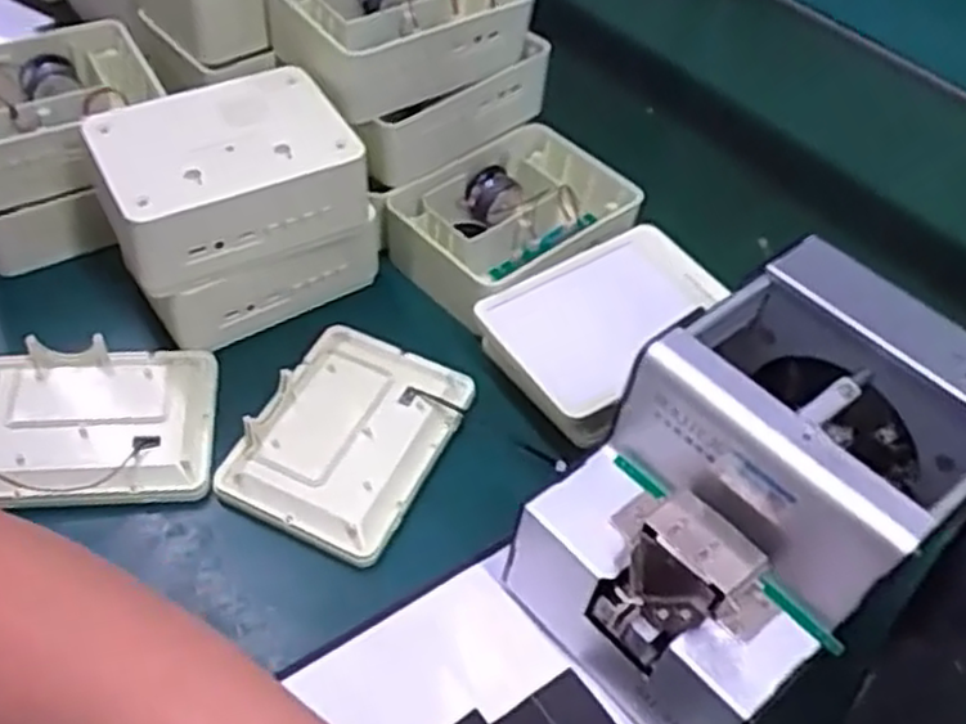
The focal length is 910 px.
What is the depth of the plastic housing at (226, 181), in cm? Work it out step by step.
Opposite edges: (108, 219), (357, 135)
True span ≈ 15.4 cm
Span in pixels = √((357 − 108)² + (219 − 135)²) = 263 px
Distance = focal length × true span ÷ span in pixels = 910 × 15.4 ÷ 263 = 53.3 cm
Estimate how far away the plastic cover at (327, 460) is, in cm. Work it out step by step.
Opposite edges: (391, 345), (289, 534)
True span ≈ 12.1 cm
Span in pixels = √((391 − 289)² + (534 − 345)²) = 215 px
Distance = focal length × true span ÷ span in pixels = 910 × 12.1 ÷ 215 = 51.2 cm
